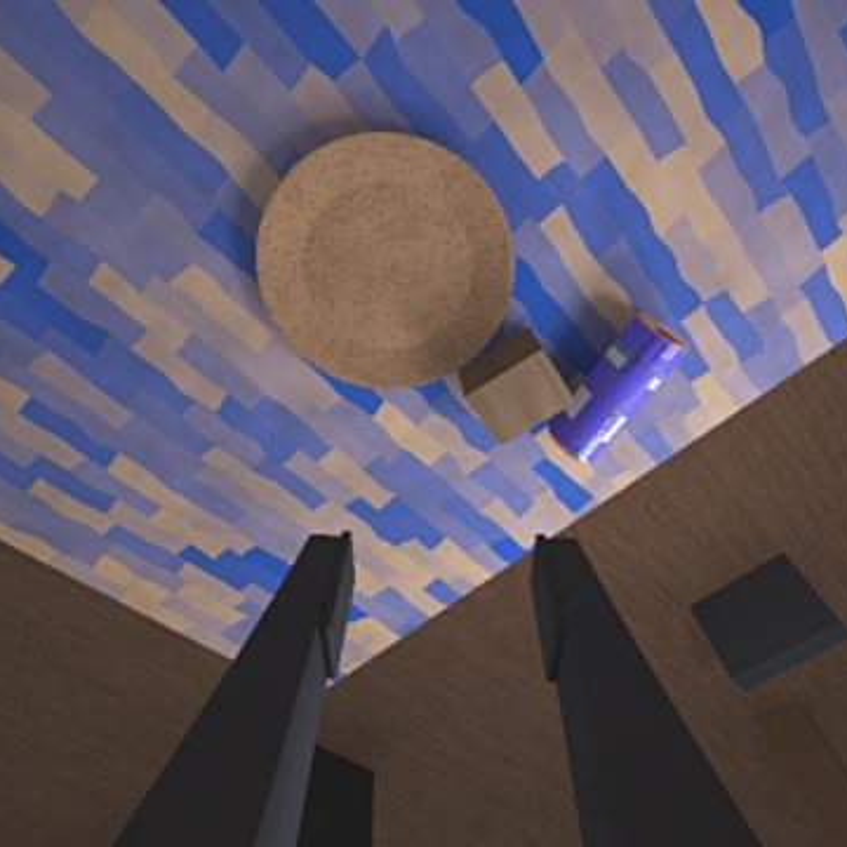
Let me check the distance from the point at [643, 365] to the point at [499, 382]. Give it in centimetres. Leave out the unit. 11.9
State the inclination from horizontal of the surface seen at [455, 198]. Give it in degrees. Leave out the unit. 19
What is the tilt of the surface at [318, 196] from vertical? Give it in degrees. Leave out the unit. 71
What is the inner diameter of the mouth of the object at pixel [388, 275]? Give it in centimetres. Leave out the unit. 19.7
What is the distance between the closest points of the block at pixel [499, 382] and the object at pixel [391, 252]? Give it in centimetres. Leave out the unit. 1.0
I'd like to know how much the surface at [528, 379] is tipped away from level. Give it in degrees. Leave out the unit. 0
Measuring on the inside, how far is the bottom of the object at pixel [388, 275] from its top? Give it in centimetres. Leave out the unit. 1.2
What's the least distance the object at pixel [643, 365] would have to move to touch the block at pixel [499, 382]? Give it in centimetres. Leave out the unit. 1.0
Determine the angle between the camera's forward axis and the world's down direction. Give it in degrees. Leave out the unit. 31
